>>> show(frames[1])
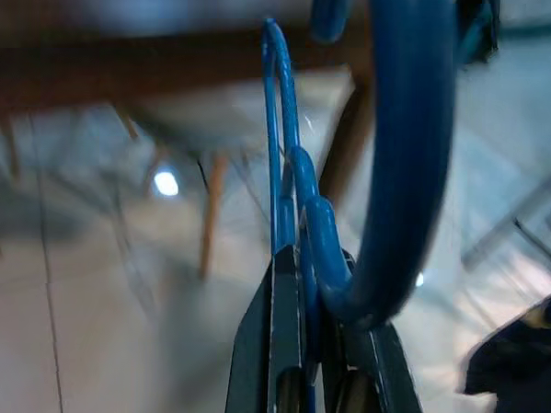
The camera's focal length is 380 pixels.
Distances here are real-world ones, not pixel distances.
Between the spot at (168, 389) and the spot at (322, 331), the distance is 81.1 centimetres.
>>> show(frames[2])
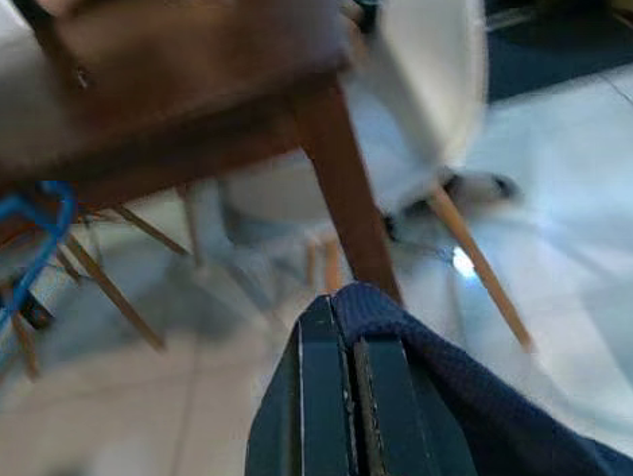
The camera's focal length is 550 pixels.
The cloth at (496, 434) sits 9.6 centimetres from the camera.
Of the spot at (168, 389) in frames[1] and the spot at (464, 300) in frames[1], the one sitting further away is the spot at (464, 300) in frames[1].
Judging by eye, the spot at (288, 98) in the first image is 13.7 centimetres from the camera.
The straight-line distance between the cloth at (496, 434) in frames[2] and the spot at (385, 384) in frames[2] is 3.1 centimetres.
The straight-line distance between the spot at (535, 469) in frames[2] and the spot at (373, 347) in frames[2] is 4.2 centimetres.
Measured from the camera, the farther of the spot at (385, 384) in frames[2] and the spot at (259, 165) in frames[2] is the spot at (259, 165) in frames[2].
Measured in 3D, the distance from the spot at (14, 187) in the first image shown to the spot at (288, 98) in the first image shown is 107.6 centimetres.
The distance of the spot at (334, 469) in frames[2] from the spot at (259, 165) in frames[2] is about 44.9 centimetres.
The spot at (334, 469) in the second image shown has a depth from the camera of 6.8 centimetres.
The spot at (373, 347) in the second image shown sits 8.5 centimetres from the camera.
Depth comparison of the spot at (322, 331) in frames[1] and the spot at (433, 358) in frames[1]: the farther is the spot at (433, 358) in frames[1].
